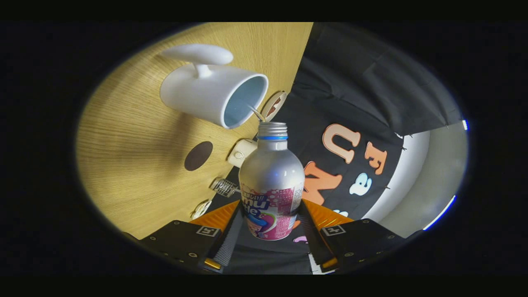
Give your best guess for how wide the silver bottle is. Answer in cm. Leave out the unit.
6.0
